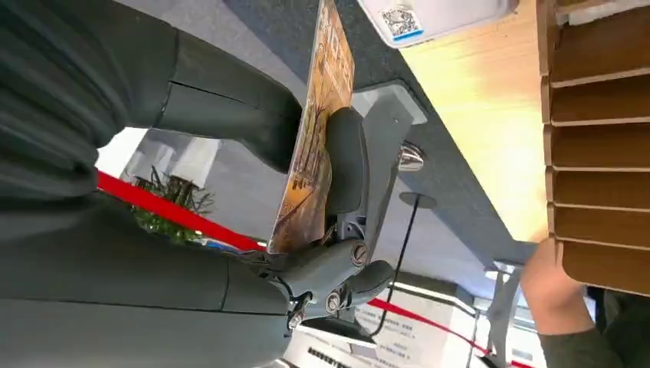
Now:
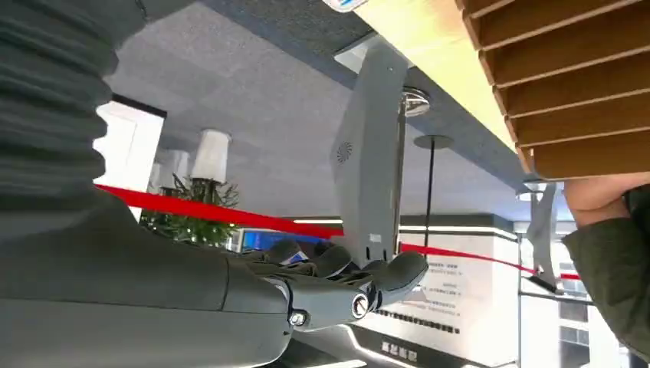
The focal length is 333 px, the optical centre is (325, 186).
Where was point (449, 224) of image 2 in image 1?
[414, 284]
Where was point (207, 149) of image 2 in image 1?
[194, 151]
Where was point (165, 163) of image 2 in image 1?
[147, 154]
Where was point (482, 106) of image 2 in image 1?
[495, 180]
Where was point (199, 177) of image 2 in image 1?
[178, 176]
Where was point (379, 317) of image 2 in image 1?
[322, 364]
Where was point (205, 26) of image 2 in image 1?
[227, 33]
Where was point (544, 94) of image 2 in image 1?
[600, 189]
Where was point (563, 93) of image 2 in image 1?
[622, 194]
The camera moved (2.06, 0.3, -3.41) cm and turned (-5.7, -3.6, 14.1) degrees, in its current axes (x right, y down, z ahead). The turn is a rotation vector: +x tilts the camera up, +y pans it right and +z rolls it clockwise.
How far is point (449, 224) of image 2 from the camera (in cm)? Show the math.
In image 1: (414, 284)
Lens distortion: small
Corrected for the turn = (414, 284) rotated by (5.7, 3.6, -14.1) degrees = (452, 224)
Disparity in x = 452 - 449 = 3 px, too small to triangulate
Depth by eye: about 508.1 cm
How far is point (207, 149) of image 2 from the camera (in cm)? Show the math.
In image 1: (194, 151)
Lens distortion: small
Corrected for the turn = (194, 151) rotated by (5.7, 3.6, -14.1) degrees = (208, 149)
Disparity in x = 208 - 207 = 1 px, too small to triangulate
Depth by eye: about 284.4 cm
